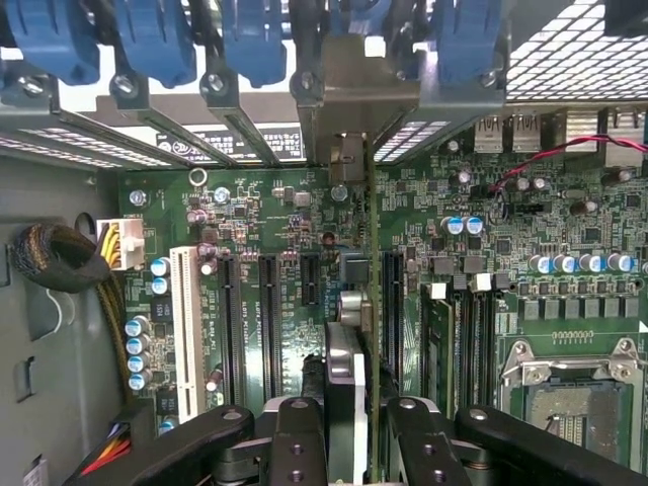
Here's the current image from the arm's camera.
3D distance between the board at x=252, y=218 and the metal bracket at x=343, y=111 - 108 millimetres
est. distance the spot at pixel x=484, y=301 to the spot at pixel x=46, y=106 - 188 millimetres
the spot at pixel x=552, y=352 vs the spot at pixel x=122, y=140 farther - The spot at pixel x=552, y=352
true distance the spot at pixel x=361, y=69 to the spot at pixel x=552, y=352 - 187 millimetres
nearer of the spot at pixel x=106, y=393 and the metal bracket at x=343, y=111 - The metal bracket at x=343, y=111
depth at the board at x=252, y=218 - 199 millimetres
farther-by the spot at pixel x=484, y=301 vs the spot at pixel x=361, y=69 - 108 millimetres
